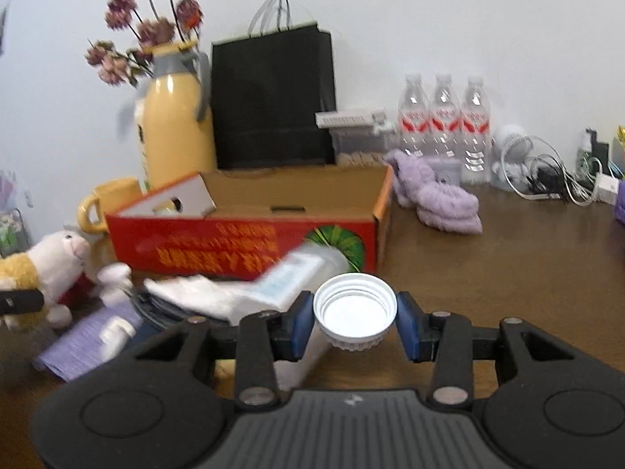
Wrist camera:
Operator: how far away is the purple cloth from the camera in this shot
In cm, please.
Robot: 17.6cm
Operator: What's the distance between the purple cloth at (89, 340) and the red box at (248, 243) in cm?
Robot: 16.7cm
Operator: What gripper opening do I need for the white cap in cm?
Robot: 3.1cm
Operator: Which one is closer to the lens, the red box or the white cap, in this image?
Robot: the white cap
